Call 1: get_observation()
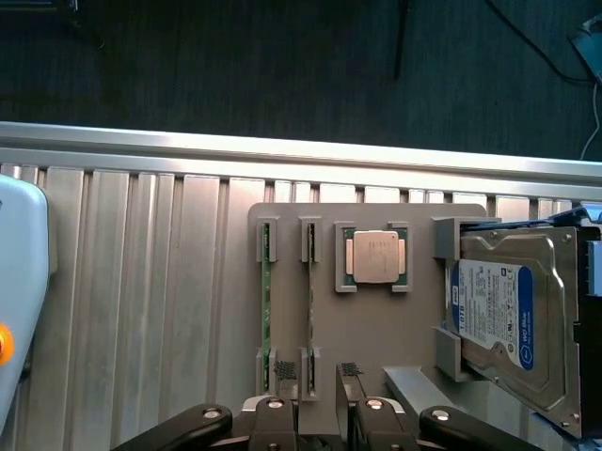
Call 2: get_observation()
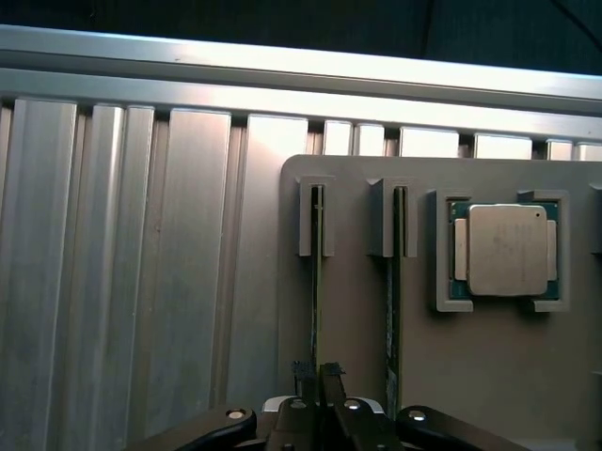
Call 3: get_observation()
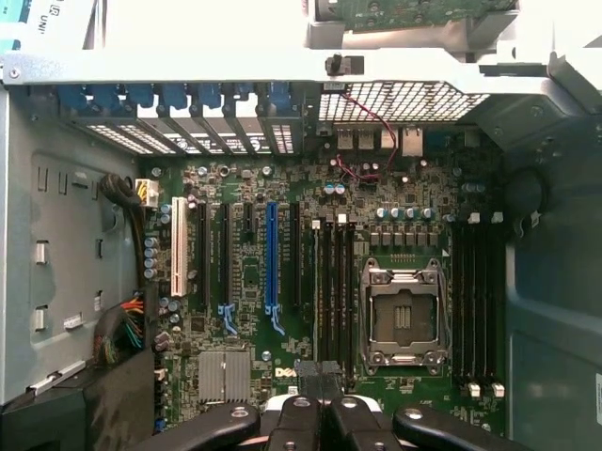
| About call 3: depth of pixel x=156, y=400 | 12.7 inches |
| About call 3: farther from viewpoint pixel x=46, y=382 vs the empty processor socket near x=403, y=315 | The empty processor socket near x=403, y=315 |
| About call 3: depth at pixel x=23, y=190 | 7.9 inches |
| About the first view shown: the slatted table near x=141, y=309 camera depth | 12.5 inches |
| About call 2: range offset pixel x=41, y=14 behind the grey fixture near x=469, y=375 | 33.2 inches |
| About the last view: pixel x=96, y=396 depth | 8.8 inches |
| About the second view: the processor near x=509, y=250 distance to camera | 6.7 inches |
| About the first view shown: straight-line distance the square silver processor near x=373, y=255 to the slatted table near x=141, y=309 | 8.0 inches |
